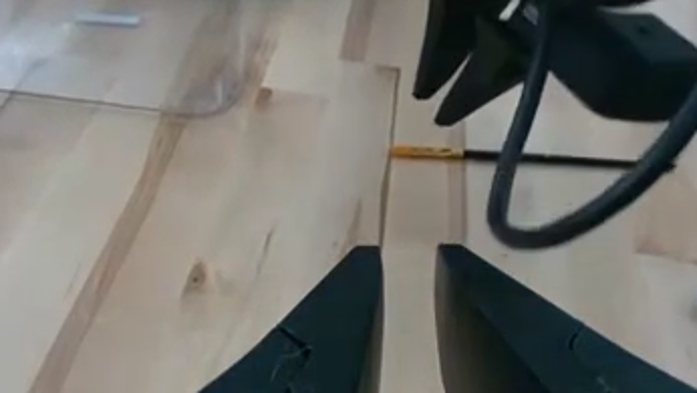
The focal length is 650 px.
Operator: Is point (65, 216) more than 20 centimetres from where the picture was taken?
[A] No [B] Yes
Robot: B
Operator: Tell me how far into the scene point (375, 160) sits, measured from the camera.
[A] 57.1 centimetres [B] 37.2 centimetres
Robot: B
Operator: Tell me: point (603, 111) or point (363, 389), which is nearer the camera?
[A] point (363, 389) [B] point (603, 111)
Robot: A
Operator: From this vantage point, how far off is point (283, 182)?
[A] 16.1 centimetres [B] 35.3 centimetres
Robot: B
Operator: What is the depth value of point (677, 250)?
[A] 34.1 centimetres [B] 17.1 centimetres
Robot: A
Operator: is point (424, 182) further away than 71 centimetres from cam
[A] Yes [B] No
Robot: B
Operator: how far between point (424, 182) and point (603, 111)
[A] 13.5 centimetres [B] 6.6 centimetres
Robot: A
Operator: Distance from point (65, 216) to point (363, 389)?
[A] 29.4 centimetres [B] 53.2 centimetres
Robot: A
